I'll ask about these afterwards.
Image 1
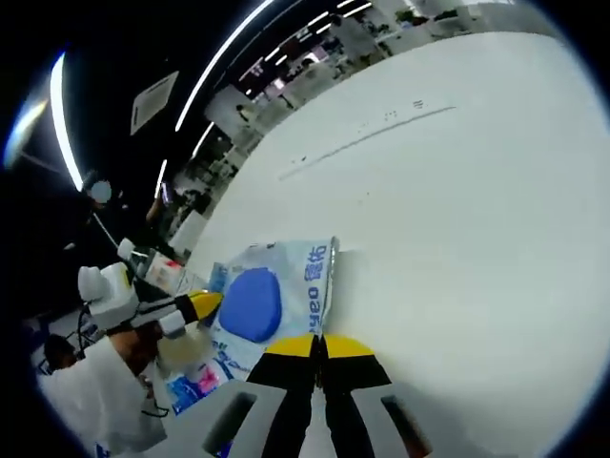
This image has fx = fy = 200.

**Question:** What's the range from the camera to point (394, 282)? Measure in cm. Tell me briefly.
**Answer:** Looks like 11 centimetres.

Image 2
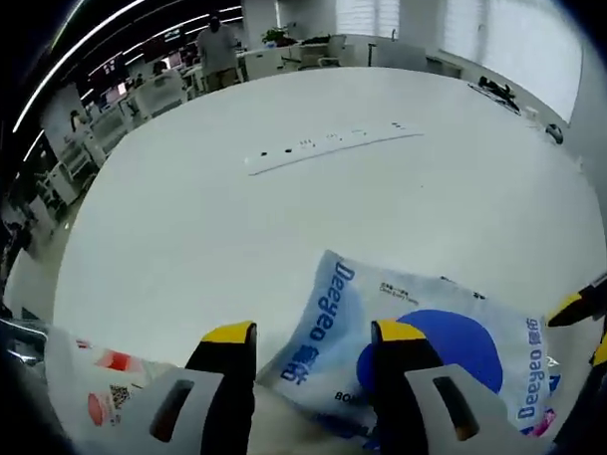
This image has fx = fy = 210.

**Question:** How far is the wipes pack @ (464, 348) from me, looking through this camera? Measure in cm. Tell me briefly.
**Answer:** Maybe 9 centimetres.

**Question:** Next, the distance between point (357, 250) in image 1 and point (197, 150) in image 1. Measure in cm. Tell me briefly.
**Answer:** About 532 centimetres.

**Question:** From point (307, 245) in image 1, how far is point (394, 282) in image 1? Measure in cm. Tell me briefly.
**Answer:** Just about 7 centimetres.

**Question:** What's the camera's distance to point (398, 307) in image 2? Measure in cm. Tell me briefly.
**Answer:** Looks like 13 centimetres.

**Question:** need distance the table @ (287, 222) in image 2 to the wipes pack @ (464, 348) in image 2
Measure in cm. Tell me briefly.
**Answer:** Looks like 18 centimetres.

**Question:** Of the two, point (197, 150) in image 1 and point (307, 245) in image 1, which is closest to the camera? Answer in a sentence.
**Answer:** It's point (307, 245) in image 1.

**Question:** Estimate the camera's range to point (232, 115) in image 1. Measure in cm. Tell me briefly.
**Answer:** Depth: 403 centimetres.

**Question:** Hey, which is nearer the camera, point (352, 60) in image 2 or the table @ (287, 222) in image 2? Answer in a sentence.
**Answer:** The closer one is the table @ (287, 222) in image 2.

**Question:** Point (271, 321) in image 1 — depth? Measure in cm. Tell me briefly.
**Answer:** 15 centimetres or so.

